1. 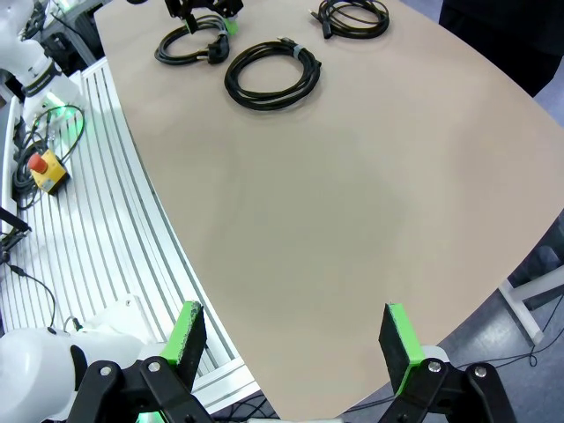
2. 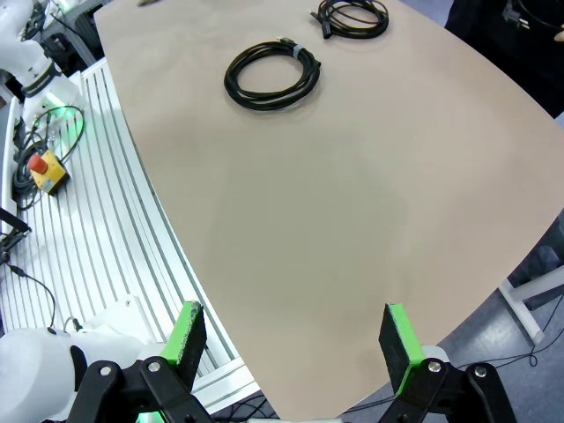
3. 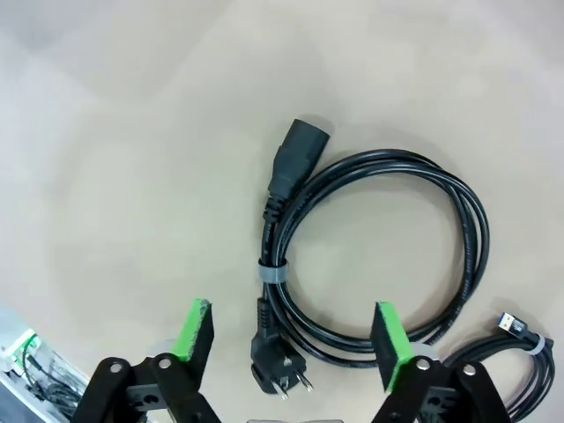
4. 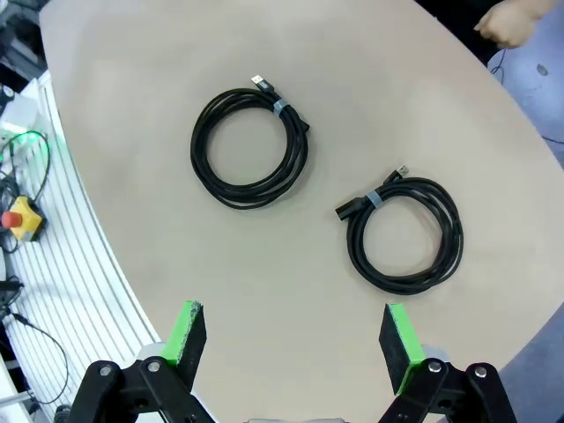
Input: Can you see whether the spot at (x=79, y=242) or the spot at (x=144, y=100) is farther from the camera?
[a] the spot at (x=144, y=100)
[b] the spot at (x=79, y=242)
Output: b
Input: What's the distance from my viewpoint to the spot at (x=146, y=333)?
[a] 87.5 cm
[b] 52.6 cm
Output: b
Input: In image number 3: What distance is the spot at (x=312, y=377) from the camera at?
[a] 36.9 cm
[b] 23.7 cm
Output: b
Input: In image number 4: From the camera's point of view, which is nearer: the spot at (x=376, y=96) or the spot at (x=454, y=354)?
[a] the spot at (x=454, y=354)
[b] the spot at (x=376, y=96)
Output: a
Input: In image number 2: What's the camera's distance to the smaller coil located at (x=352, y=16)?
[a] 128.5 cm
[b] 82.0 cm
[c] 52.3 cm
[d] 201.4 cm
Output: c
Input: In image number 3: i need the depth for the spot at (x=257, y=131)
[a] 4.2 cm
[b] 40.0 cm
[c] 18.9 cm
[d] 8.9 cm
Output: c
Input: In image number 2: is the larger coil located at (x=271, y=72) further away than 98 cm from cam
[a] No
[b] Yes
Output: a
